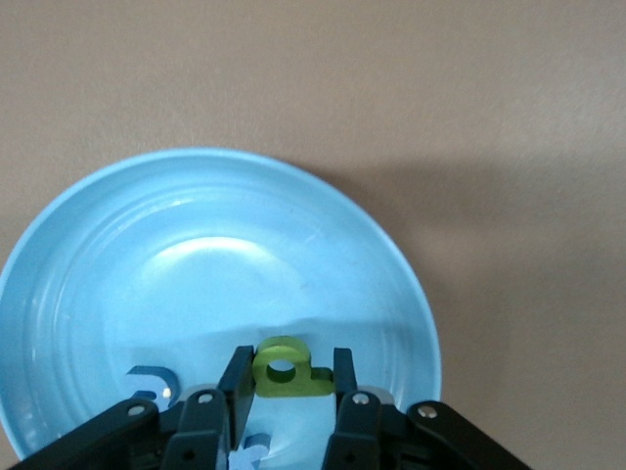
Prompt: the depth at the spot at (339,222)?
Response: 16.2 centimetres

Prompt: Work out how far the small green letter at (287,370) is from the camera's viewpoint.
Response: 15.7 centimetres

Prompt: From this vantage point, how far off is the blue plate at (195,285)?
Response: 18.1 centimetres

